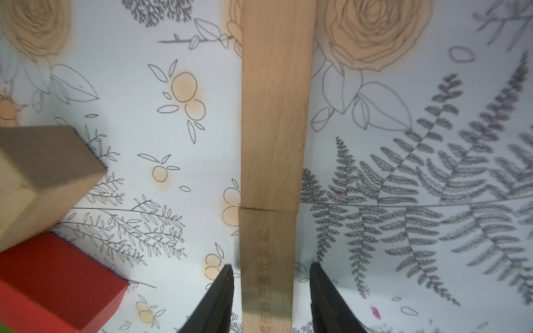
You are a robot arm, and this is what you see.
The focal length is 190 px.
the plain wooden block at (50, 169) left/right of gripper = Left
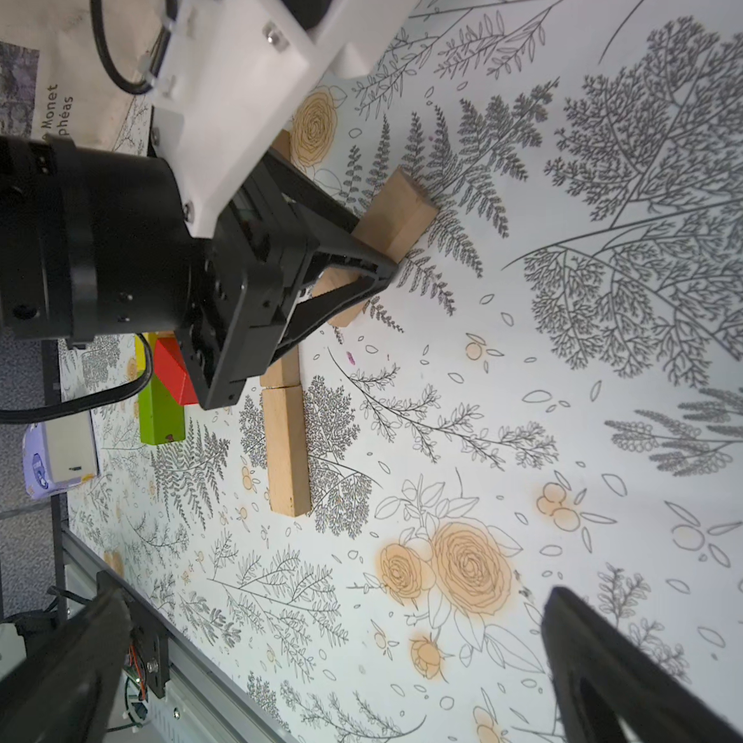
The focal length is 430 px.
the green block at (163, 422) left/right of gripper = Left
